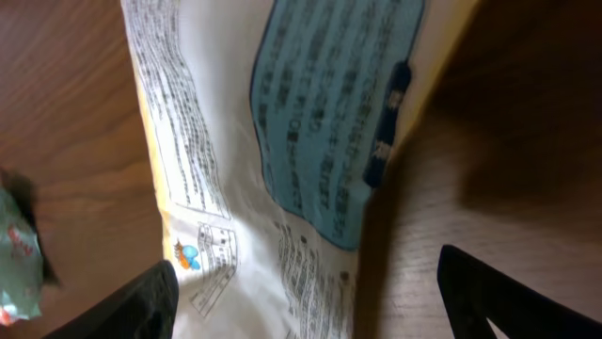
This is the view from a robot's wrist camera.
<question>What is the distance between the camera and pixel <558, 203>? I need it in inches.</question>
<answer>4.0 inches.</answer>
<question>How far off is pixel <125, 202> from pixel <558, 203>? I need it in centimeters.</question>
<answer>23.5 centimeters.</answer>
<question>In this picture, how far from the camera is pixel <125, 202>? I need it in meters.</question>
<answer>0.211 meters.</answer>
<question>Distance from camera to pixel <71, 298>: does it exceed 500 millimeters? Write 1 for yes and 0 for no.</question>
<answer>0</answer>
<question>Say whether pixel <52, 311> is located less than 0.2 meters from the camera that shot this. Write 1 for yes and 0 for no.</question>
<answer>0</answer>
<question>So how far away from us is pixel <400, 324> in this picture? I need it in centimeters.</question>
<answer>13.7 centimeters.</answer>
